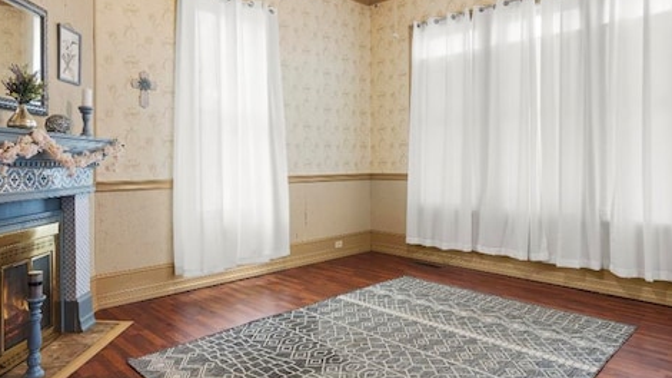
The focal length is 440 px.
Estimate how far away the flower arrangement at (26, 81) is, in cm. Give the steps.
Endpoints: (2, 84), (44, 84)
True size ~ 24.5 cm
Apparent size = 44 - 2 = 42 px
Distance from the camera = focal length * true size / apparent size = 440 * 24.5 / 42 = 256.7 cm
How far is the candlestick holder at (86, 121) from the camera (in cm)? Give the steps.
Endpoints: (85, 105), (85, 136)
True size ~ 20.7 cm
Apparent size = 136 - 105 = 31 px
Distance from the camera = focal length * true size / apparent size = 440 * 20.7 / 31 = 293.8 cm
